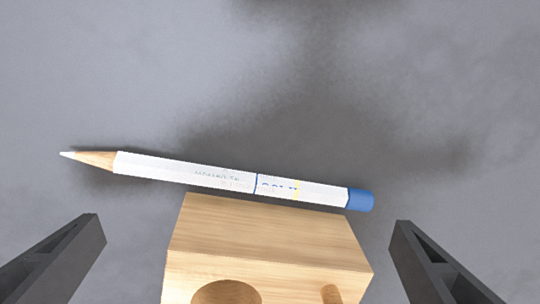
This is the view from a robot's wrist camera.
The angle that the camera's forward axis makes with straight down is 25 deg.
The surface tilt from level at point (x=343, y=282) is 0 deg.
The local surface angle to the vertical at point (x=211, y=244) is 0 deg.
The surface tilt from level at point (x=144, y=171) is 1 deg.
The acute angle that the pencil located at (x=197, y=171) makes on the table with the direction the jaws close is 13 deg.
